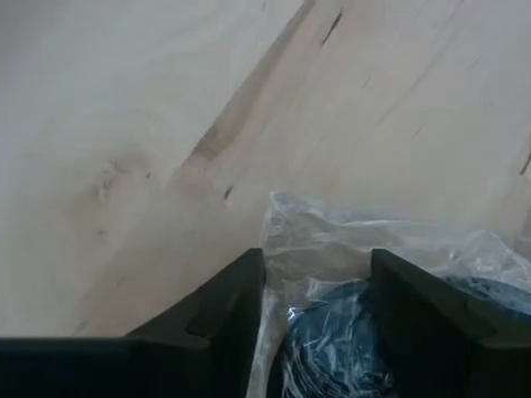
Self-check: in my camera frame, up or down to aim at the bagged dark disc near column 336, row 344? Return JSON.
Answer: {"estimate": "down"}
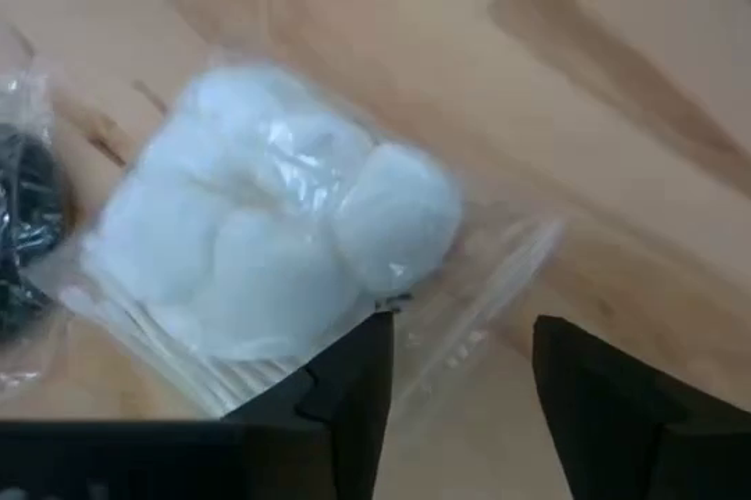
Self-check: in my camera frame, up or down to aim at the dark grey disc near column 4, row 228? Return JSON.
Answer: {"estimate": "up"}
